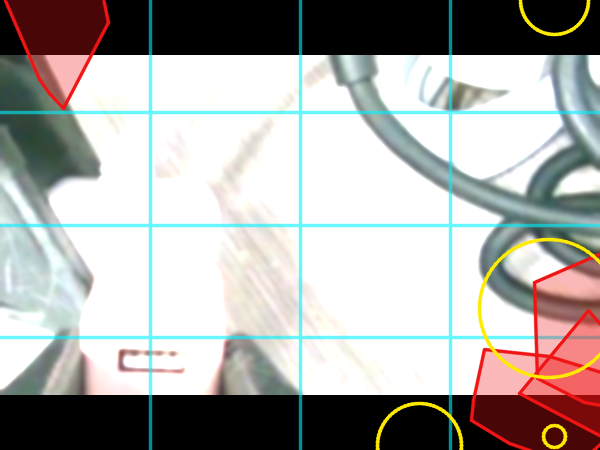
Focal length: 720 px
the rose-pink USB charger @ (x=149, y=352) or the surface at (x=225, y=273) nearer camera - The rose-pink USB charger @ (x=149, y=352)
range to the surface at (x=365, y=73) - 19.5 cm
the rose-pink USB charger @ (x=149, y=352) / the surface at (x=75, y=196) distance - 5.9 cm
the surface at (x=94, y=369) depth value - 12.2 cm
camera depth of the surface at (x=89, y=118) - 26.3 cm
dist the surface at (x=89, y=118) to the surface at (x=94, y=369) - 16.2 cm
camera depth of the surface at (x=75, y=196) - 16.8 cm
